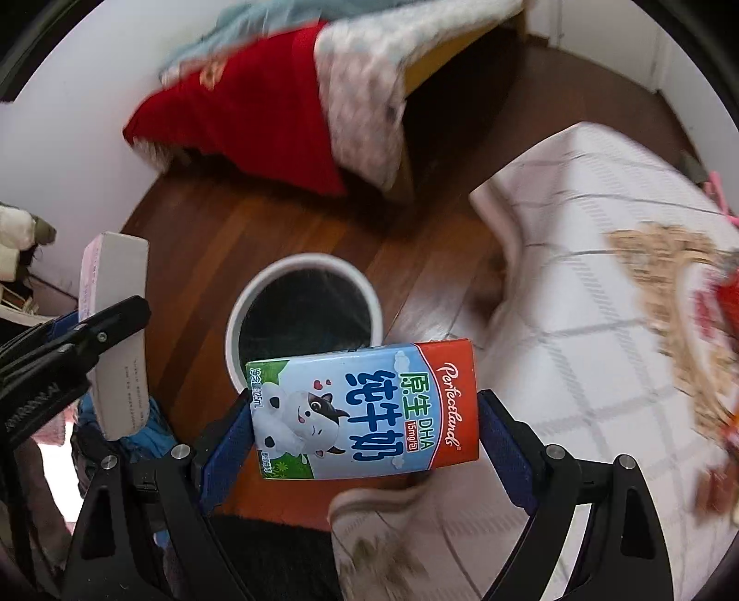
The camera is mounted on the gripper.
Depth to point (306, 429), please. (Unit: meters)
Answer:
Depth: 0.098 meters.
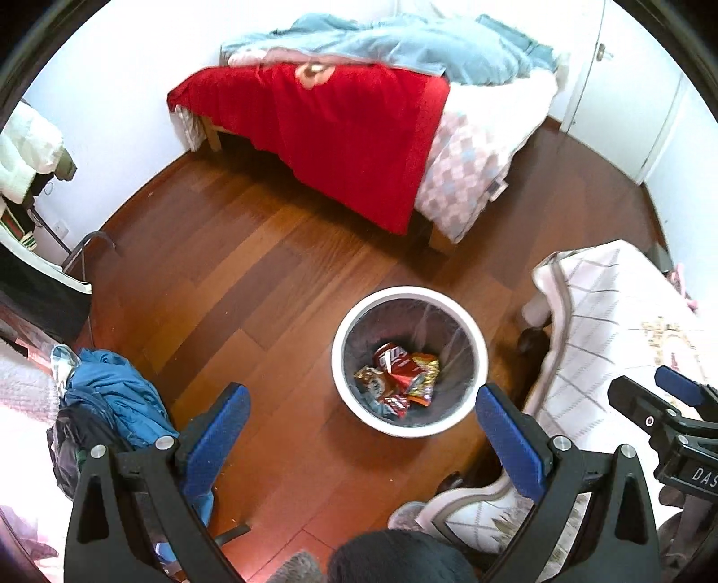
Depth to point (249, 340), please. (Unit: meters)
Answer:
Depth: 0.714 meters.
